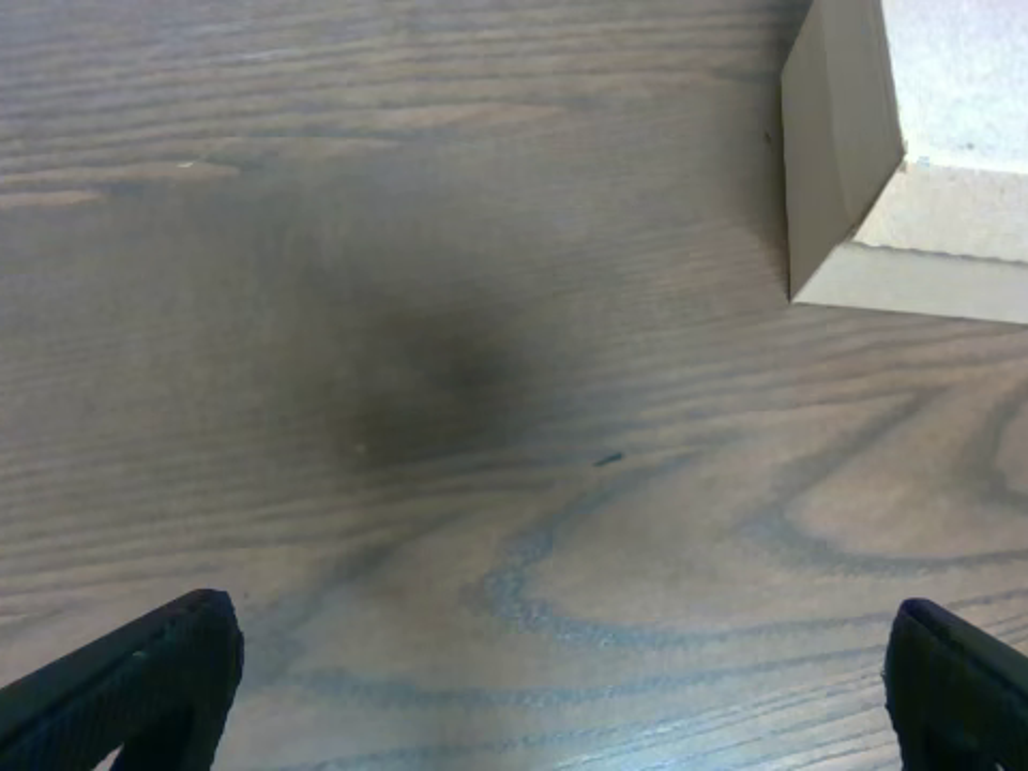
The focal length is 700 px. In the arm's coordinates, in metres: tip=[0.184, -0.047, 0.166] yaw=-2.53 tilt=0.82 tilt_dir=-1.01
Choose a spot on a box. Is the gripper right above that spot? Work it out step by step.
Box: pixel (1011, 127)
Where the gripper would land: (529, 644)
Gap right in the image ≈ 0.148 m
Gap up in the image ≈ 0.155 m
Image right, in the arm's axes = (cos(yaw), sin(yaw)) = (cos(-2.53), sin(-2.53)) = (-0.819, -0.574)
Image up, in the arm's axes = (-sin(yaw), cos(yaw)) = (0.574, -0.819)
Move = gap right · image right + gap up · image up = 0.148 · (-0.819, -0.574) + 0.155 · (0.574, -0.819) = (-0.032, -0.212) m
Target = tip + move = (0.184, -0.047) + (-0.032, -0.212) = (0.152, -0.259) m
Length of the move = √((-0.032)² + (-0.212)²) = 0.214 m
Lined up (within 0.02 m)? 0.214 ≥ 0.02, so no
